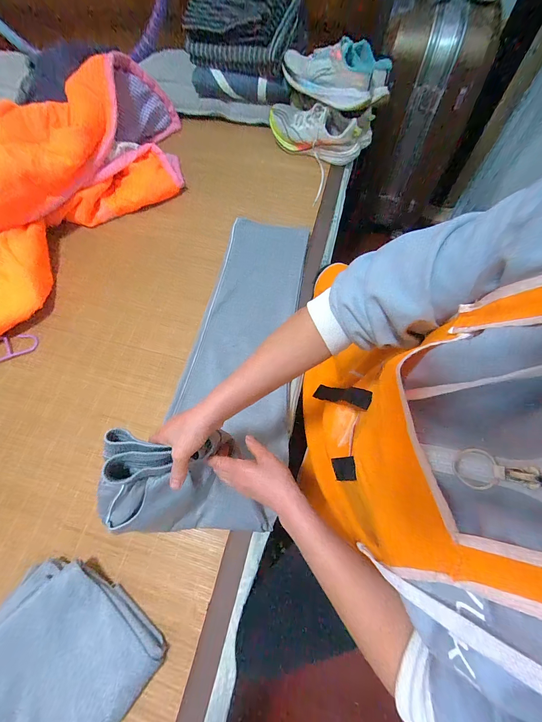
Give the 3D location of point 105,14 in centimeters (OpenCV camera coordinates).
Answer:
(-50.1, -105.1, 88.5)

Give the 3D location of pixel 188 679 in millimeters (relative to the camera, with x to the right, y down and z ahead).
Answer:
(-133, 511, 469)

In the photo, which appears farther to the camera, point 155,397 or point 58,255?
point 58,255

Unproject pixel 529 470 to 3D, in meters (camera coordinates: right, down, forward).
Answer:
(0.130, 0.056, 0.148)

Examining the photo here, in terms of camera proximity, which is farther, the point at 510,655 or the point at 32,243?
the point at 32,243

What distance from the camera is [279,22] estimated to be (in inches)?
25.70

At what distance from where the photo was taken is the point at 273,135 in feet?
2.851

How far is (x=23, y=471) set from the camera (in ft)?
1.957

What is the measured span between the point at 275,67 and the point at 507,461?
1081mm

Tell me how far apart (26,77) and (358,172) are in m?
1.043

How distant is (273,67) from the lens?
2.628 ft

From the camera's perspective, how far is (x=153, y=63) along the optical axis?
86.2 cm

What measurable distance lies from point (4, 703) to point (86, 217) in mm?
977

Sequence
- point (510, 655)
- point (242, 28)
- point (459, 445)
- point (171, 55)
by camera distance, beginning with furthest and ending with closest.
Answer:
point (171, 55)
point (242, 28)
point (459, 445)
point (510, 655)

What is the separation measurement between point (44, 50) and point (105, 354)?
4.006ft

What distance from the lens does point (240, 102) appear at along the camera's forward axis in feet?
2.872

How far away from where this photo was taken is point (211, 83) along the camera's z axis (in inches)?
33.98

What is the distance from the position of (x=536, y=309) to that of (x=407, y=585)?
0.192 meters

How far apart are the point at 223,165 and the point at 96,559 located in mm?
1004

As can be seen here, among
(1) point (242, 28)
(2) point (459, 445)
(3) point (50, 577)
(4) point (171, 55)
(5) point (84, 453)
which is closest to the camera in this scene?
(2) point (459, 445)

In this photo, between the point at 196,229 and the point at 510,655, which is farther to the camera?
the point at 196,229

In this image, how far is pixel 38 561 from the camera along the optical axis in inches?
21.05

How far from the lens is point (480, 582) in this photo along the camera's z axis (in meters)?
0.155
